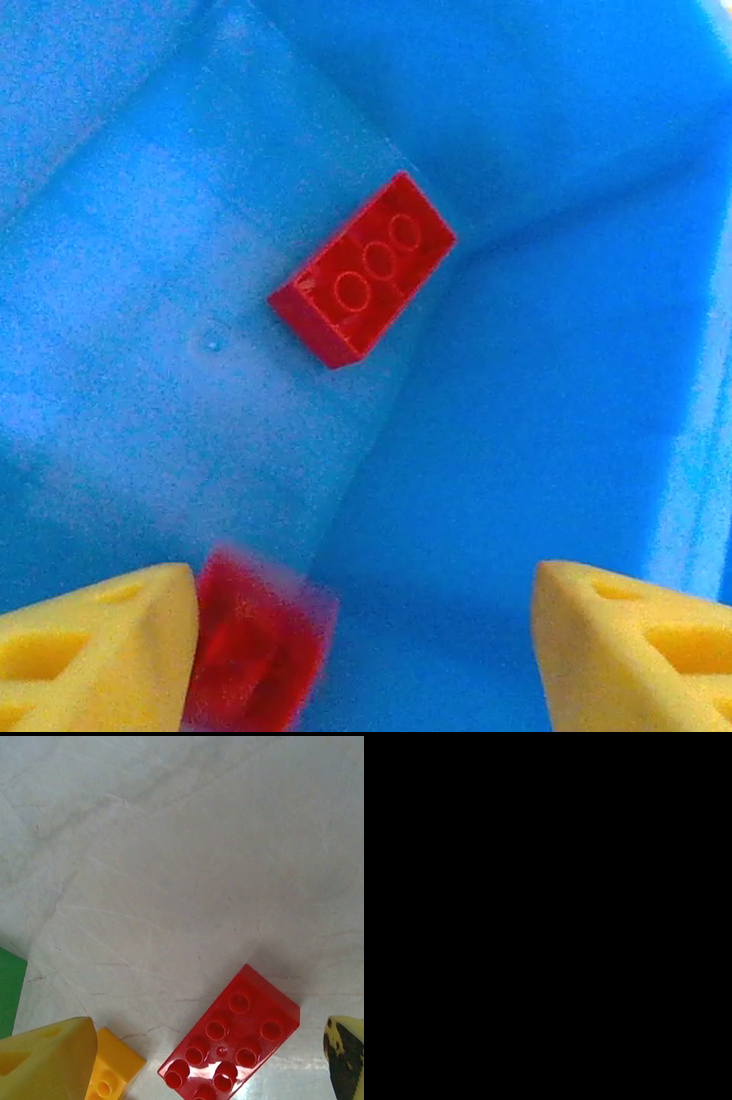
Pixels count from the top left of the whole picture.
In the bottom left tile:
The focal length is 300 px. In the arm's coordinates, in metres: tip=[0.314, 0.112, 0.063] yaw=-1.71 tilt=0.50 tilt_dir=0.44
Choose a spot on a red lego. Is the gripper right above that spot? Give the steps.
Red lego: at (230, 1040)
Where the gripper would land: (229, 1003)
Offset right in the picture: about 0.000 m
Offset up in the picture: about -0.018 m
Picture right, in the arm's axes = (cos(yaw), sin(yaw)) = (cos(-1.71), sin(-1.71)) = (-0.139, -0.990)
Picture up, in the arm's axes = (-sin(yaw), cos(yaw)) = (0.990, -0.139)
Move = offset right * picture right + offset up * picture up = 0.000 * (-0.139, -0.990) + (-0.018) * (0.990, -0.139) = (-0.018, 0.003) m
Target = tip + move = (0.314, 0.112) + (-0.018, 0.003) = (0.296, 0.115) m
Length of the move = sqrt((-0.018)^2 + 0.003^2) = 0.018 m
Lined up (within 0.02 m)? 0.018 < 0.02, so yes
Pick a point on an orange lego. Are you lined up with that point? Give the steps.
Orange lego: at (115, 1070)
Where the gripper would land: (229, 1003)
Offset right in the picture: about -0.059 m
Offset up in the picture: about -0.041 m
Picture right, in the arm's axes = (cos(yaw), sin(yaw)) = (cos(-1.71), sin(-1.71)) = (-0.139, -0.990)
Picture up, in the arm's axes = (-sin(yaw), cos(yaw)) = (0.990, -0.139)
Move = offset right * picture right + offset up * picture up = -0.059 * (-0.139, -0.990) + (-0.041) * (0.990, -0.139) = (-0.032, 0.064) m
Target = tip + move = (0.314, 0.112) + (-0.032, 0.064) = (0.282, 0.176) m
Length of the move = sqrt((-0.032)^2 + 0.064^2) = 0.072 m
Lined up (within 0.02 m)? 0.072 >= 0.02, so no
